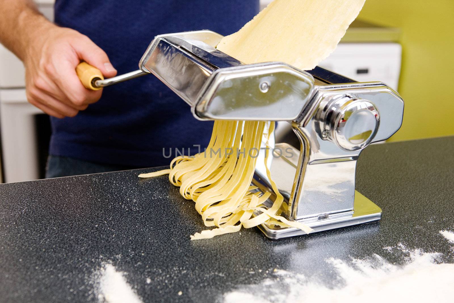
depth of the metal base plate at (332, 221)
1) 89.9 cm
2) 44.4 cm
3) 31.2 cm
4) 63.2 cm
Answer: 4
From the camera's point of view, is the round dial on machine at (351, 122) or the yellow wooden handle grip at (88, 75) farther away?
1) the yellow wooden handle grip
2) the round dial on machine
Answer: 1
Quick one: depth of the spot at (403, 258)?
1) 59.2 cm
2) 85.5 cm
Answer: 1
How far does the camera sit from the spot at (87, 220)?
1) 34.2 cm
2) 113.8 cm
3) 62.4 cm
Answer: 3
what is distance of the spot at (393, 123) to the camera
1) 61.5 cm
2) 43.4 cm
3) 87.1 cm
4) 123.4 cm
Answer: 1
Depth to the spot at (385, 237), please.
1) 125.4 cm
2) 251.9 cm
3) 31.1 cm
4) 62.4 cm
Answer: 4
